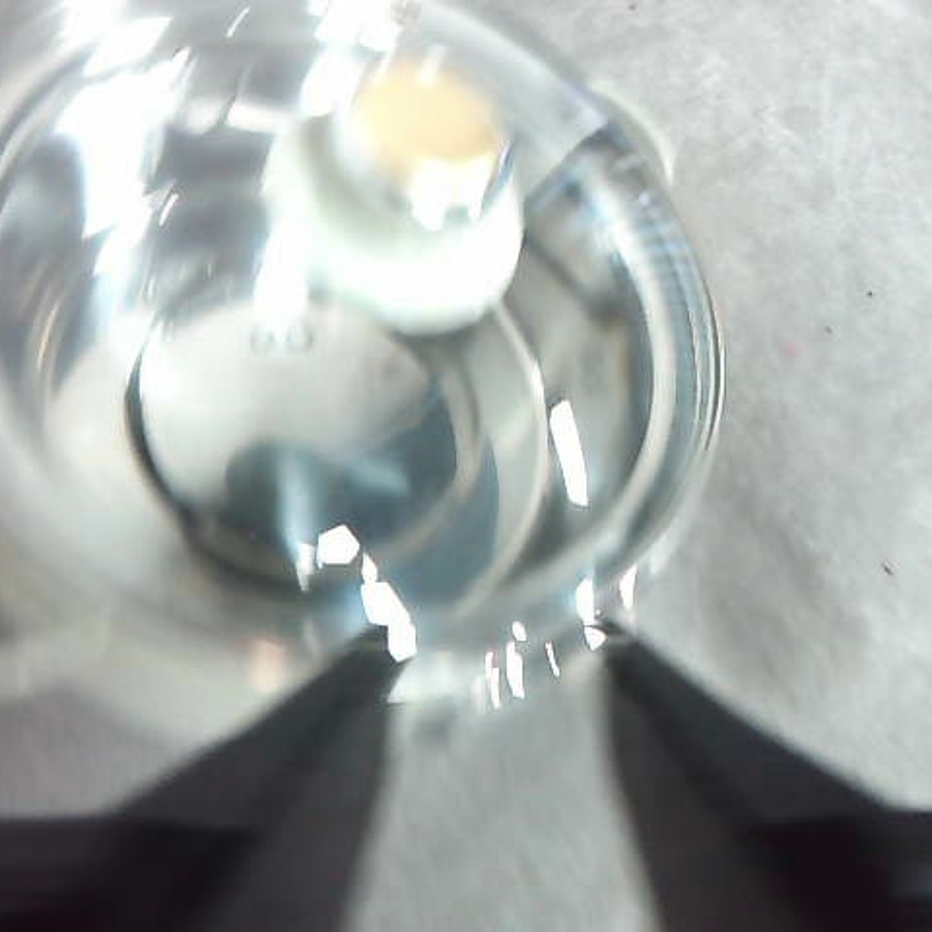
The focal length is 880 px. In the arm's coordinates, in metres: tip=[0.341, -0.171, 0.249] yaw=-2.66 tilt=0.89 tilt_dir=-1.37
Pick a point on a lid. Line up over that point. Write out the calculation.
Lid: at (311, 350)
Where the gripper would land: (295, 838)
Gap right in the image ≈ -0.018 m
Gap up in the image ≈ 0.171 m
Image right, in the arm's axes = (cos(yaw), sin(yaw)) = (cos(-2.66), sin(-2.66)) = (-0.886, -0.463)
Image up, in the arm's axes = (-sin(yaw), cos(yaw)) = (0.463, -0.886)
Move = gap right · image right + gap up · image up = -0.018 · (-0.886, -0.463) + 0.171 · (0.463, -0.886) = (0.095, -0.143) m
Goal = tip + move = (0.341, -0.171) + (0.095, -0.143) = (0.436, -0.314) m
Distance to move = √(0.095² + (-0.143)²) = 0.172 m
Lined up already (within 0.02 m)? 0.172 ≥ 0.02, so no
